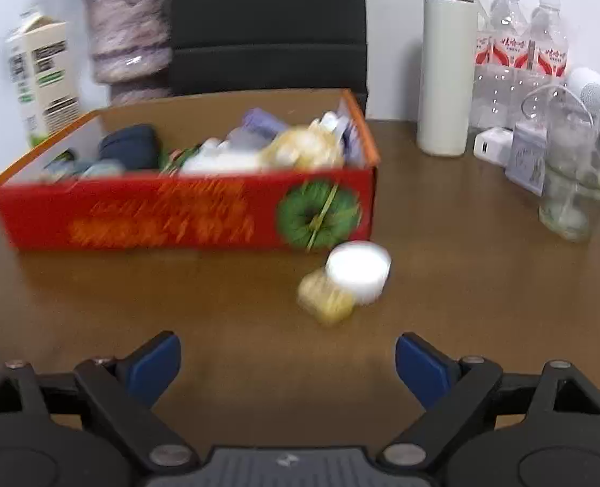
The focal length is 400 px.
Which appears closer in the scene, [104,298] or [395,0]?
[104,298]

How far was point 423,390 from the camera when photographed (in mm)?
114

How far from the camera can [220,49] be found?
1.458 feet

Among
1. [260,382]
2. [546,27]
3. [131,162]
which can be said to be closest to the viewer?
[260,382]

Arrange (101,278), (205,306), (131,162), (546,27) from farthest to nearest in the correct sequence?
(546,27) > (131,162) > (101,278) > (205,306)

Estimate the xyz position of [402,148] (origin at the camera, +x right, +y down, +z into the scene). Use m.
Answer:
(0.124, -0.115, 0.464)

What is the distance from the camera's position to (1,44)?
0.562 metres

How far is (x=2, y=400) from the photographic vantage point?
66 millimetres

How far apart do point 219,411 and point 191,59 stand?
426 mm

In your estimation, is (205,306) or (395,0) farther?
(395,0)

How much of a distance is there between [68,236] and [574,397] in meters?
0.333

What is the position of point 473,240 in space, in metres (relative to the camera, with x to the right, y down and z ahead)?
(0.140, -0.002, 0.300)

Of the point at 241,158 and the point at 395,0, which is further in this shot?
the point at 395,0

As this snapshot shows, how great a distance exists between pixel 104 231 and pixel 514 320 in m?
0.298

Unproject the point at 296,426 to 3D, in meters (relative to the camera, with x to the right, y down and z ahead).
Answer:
(-0.001, 0.087, 0.177)

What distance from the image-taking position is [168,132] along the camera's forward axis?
1.504ft

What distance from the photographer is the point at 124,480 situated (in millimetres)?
47

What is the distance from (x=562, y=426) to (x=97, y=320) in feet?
0.841

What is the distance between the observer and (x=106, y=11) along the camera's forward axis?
410 mm

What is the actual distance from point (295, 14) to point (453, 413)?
45.5 cm

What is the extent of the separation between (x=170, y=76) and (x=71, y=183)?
1.061 ft

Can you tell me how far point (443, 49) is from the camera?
0.375m

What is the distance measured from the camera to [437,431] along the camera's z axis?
6.3 cm
